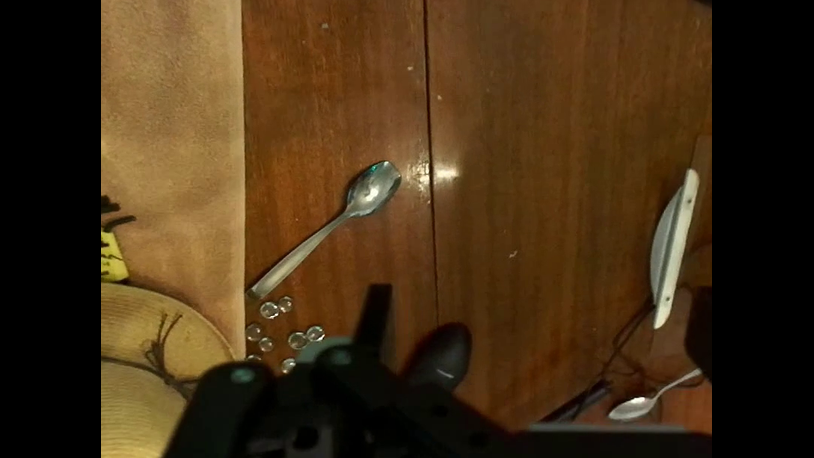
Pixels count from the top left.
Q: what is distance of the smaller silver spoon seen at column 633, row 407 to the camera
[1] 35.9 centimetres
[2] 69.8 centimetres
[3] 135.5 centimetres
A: 2
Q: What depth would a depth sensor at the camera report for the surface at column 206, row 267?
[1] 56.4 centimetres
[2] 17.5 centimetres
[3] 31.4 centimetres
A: 1
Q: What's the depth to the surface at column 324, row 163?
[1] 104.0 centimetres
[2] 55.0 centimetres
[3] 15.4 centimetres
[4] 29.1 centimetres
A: 2
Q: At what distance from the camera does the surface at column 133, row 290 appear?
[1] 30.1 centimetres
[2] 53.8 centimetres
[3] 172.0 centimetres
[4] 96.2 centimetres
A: 2
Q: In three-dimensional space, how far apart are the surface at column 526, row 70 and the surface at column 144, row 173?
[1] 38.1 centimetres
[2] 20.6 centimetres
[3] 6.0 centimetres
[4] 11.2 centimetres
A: 1
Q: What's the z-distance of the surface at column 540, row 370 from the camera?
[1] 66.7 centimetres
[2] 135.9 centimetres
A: 1
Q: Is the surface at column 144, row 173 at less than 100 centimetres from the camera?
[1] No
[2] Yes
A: 2
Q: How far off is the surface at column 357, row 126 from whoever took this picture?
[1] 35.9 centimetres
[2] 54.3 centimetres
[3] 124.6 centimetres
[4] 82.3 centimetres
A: 2
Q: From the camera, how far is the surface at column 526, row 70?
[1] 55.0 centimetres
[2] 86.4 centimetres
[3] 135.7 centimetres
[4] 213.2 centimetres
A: 1
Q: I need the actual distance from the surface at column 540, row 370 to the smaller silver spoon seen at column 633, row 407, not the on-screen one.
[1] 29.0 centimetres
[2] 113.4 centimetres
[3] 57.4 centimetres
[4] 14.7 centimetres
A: 4
